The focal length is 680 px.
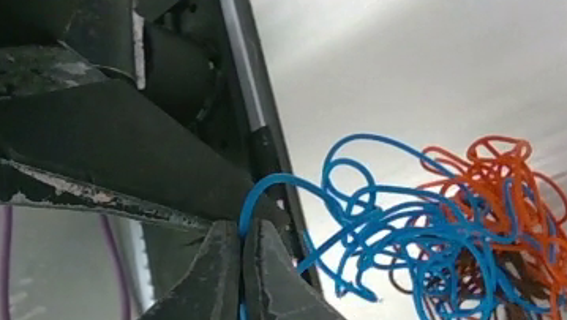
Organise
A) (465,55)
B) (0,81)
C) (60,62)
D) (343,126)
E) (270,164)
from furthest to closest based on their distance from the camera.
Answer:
(270,164)
(343,126)
(465,55)
(60,62)
(0,81)

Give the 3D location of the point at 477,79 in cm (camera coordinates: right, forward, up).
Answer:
(9.4, 33.6, 3.9)

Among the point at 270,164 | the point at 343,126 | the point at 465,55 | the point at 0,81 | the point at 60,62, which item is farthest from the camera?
the point at 270,164

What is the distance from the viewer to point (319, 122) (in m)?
0.389

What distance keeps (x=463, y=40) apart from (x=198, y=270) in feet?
0.873

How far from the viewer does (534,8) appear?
1.061 ft

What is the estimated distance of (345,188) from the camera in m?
0.371

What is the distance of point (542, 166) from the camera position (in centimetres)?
31.2

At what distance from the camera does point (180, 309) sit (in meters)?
0.093

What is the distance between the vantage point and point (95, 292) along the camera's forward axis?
0.483m

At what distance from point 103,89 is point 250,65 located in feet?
0.856

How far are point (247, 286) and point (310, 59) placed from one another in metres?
0.305

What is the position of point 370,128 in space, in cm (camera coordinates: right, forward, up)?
(4.6, 36.8, 1.7)

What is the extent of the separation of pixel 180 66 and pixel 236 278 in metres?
0.304

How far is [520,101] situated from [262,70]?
0.160m

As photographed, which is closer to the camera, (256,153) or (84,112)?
(84,112)

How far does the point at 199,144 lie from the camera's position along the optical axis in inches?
6.69

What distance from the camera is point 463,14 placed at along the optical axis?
0.345 metres

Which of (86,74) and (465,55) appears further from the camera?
(465,55)

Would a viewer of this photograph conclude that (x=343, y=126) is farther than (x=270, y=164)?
No

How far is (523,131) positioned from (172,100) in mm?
194

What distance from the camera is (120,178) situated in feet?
0.468

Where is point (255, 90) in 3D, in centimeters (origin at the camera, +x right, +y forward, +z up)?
(-1.8, 41.9, 4.3)
